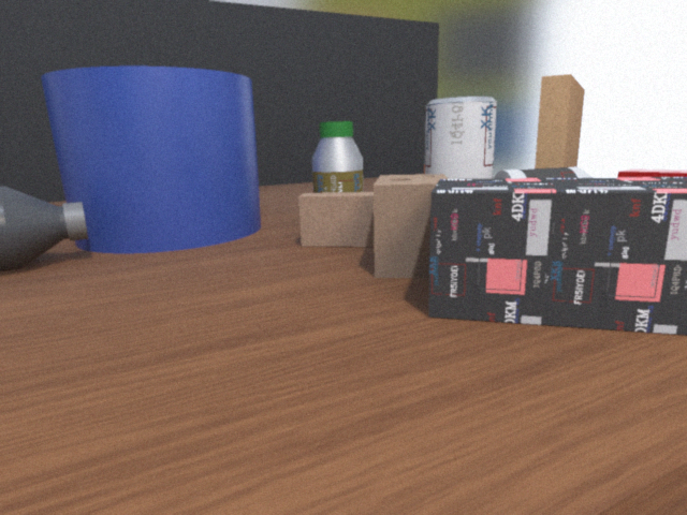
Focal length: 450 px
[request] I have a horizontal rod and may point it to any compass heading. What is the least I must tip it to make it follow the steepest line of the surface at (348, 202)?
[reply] 90°
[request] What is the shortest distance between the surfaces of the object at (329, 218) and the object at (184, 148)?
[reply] 6.8 cm
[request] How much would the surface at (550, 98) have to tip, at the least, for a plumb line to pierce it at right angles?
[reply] 90°
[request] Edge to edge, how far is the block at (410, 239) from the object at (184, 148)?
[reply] 14.4 cm
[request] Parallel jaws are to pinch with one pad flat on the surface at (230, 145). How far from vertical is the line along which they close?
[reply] 89°
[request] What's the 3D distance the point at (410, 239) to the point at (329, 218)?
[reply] 10.8 cm
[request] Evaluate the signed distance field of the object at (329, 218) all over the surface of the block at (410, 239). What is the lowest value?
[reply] 1.5 cm
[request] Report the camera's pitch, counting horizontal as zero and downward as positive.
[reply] 15°
